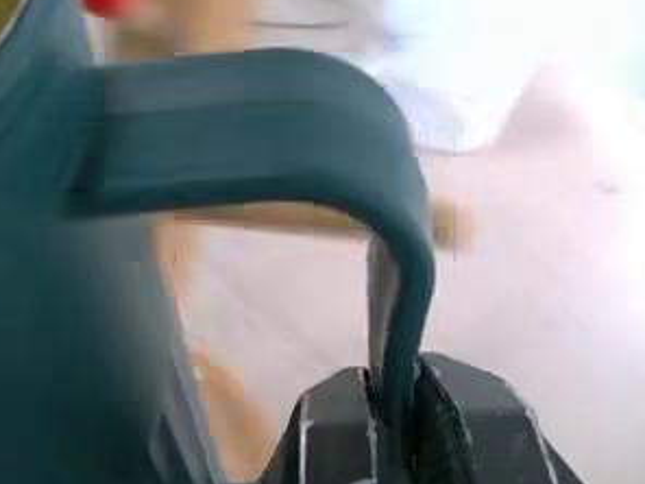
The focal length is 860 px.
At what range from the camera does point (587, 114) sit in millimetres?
581

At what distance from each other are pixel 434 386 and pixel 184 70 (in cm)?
3.9

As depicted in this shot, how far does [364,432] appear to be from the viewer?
0.257ft

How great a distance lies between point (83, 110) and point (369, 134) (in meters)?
0.025

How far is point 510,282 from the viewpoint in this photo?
0.415 meters

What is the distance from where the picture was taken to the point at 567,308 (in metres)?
0.412

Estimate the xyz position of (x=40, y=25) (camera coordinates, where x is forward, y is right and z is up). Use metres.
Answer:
(0.065, -0.021, 0.016)

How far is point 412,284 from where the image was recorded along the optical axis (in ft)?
0.257

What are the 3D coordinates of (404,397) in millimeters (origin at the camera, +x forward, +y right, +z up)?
(88, 8, -16)

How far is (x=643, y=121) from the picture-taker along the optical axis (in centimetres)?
59.8

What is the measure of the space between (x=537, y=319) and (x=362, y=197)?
0.341 m

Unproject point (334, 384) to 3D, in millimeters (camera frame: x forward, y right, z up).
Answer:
(88, 1, -15)

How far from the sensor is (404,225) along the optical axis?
75 mm

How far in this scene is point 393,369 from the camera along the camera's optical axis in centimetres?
8.6

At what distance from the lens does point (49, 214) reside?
6.8 cm

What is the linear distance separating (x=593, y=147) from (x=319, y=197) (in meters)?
0.506
